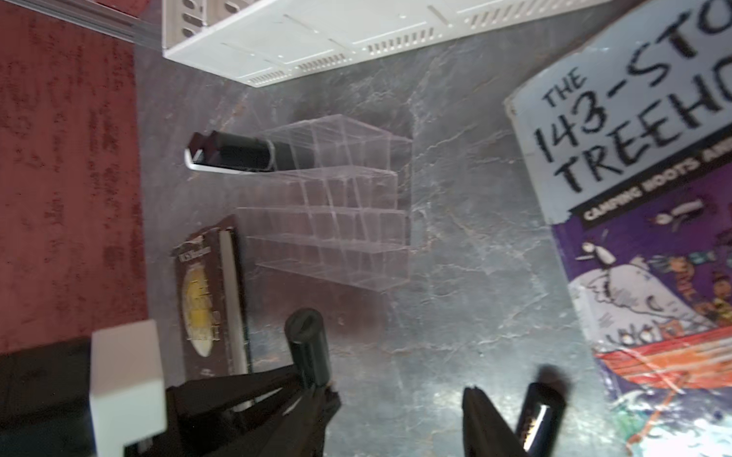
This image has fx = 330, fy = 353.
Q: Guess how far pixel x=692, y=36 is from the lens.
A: 0.112 m.
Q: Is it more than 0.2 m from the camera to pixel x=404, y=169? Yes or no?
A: Yes.
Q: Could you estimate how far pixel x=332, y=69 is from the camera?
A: Depth: 0.284 m.
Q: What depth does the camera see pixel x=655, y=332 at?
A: About 0.128 m.
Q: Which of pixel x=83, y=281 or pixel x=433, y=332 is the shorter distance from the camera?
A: Pretty sure it's pixel x=433, y=332.
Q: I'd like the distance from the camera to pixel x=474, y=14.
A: It's 0.176 m away.
